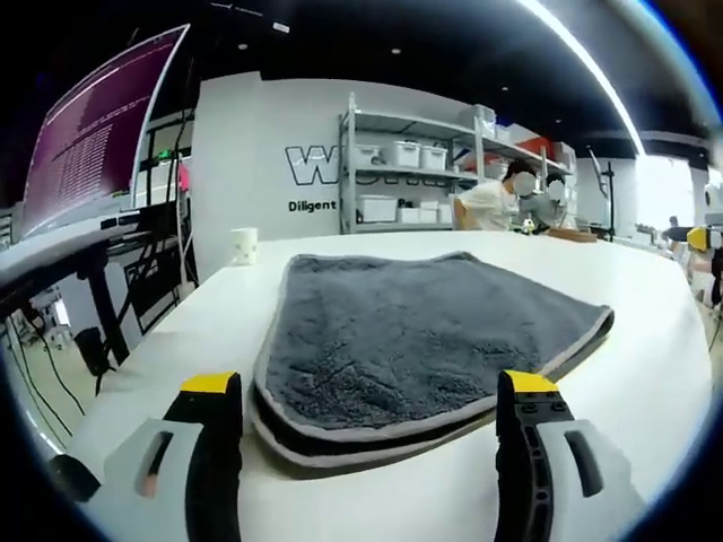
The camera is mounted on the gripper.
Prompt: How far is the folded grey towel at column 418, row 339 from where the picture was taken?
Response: 19.4 centimeters.

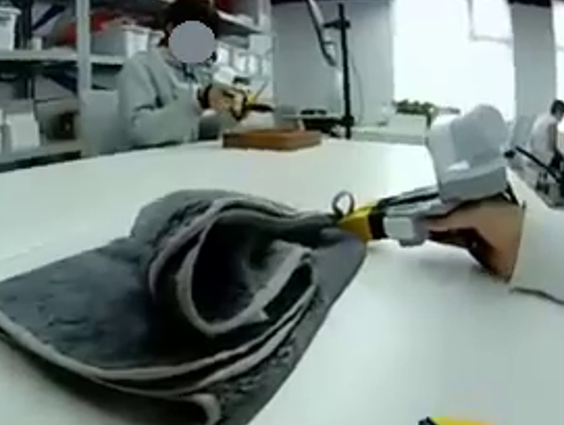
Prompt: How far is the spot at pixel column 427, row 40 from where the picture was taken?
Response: 582.9 centimeters.

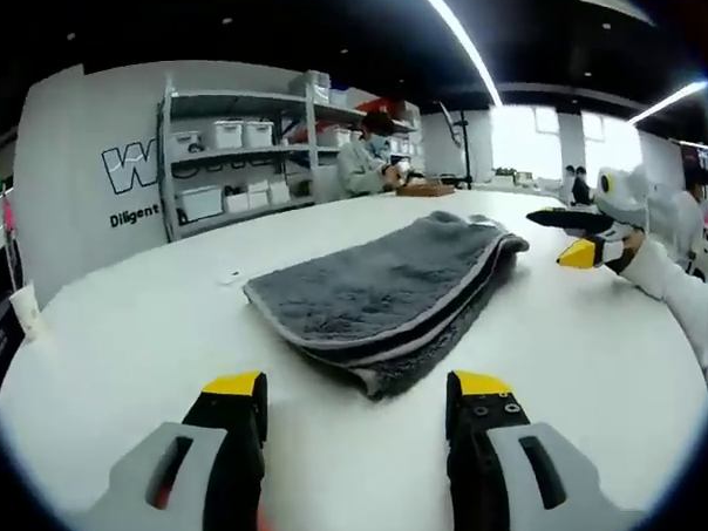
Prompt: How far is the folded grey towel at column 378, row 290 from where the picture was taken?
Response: 19.9 centimeters.

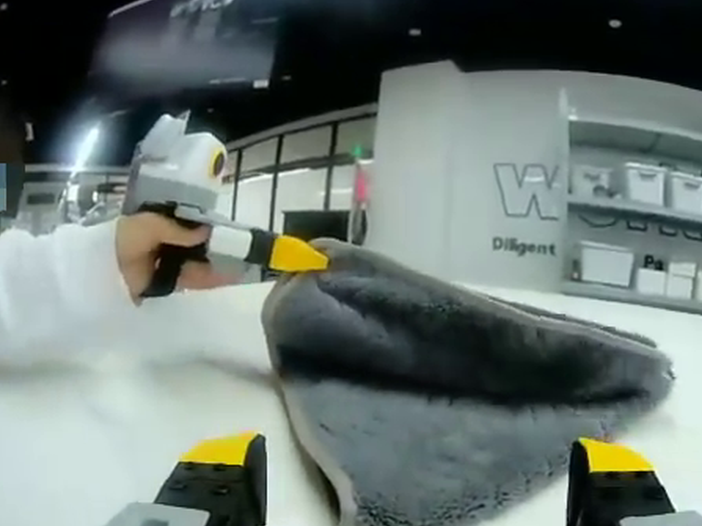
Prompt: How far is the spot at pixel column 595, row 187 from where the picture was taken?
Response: 166.1 centimeters.

